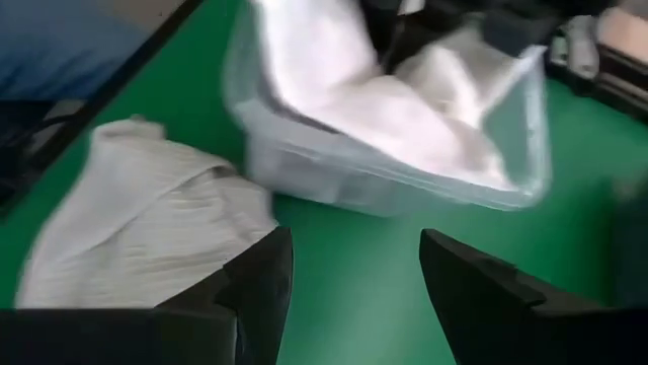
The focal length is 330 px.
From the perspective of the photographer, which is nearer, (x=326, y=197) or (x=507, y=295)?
(x=507, y=295)

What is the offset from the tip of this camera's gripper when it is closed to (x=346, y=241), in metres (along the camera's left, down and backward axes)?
(-0.008, 0.036, -0.198)

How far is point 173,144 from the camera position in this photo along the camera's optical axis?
28.7cm

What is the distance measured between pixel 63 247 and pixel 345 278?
0.763ft

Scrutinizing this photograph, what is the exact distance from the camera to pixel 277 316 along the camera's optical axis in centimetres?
8.5

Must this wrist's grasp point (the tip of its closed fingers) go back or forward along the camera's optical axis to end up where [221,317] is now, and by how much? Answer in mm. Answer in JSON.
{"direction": "back", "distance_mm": 57}

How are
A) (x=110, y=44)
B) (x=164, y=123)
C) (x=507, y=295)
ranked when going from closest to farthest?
(x=507, y=295) → (x=164, y=123) → (x=110, y=44)

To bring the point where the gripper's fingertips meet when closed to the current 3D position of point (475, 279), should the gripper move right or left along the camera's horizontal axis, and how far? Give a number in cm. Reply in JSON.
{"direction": "right", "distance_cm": 2.3}

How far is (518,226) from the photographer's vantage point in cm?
33.6

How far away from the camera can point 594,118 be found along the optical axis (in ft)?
1.304

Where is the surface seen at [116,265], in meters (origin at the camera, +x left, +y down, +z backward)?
(0.169, 0.065, -0.260)

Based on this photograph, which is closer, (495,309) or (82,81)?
(495,309)

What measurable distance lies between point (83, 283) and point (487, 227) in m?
0.365

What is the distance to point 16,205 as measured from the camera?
27.7 centimetres

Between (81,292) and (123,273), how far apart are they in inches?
1.26

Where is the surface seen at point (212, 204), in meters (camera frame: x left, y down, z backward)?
(0.095, 0.017, -0.271)

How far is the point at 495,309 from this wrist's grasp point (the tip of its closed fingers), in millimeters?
49

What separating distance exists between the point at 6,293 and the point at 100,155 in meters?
0.129

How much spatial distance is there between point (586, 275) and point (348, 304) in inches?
9.74

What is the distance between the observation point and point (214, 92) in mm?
338

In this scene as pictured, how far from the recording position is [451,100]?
0.605 feet

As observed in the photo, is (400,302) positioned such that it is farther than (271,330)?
Yes

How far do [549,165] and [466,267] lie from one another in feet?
1.195

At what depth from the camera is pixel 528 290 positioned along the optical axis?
0.064m

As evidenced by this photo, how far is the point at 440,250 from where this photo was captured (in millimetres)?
89

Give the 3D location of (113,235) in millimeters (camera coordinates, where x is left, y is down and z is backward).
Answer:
(174, 42, -265)

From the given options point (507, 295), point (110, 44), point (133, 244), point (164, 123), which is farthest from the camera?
point (110, 44)
